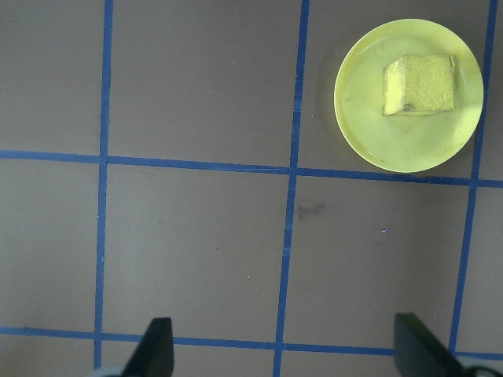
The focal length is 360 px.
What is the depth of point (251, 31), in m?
0.45
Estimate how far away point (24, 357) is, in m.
0.50
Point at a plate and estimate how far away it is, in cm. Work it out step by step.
Position in the image: (397, 143)
Edges: (354, 149), (462, 41)
Size in pixels = √((462 - 354)² + (149 - 41)²) = 153 px
Physical size ≈ 18.3 cm
Depth = focal length · physical size / size in pixels = 360 · 18.3 / 153 = 43.1 cm
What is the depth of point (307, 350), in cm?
49.9
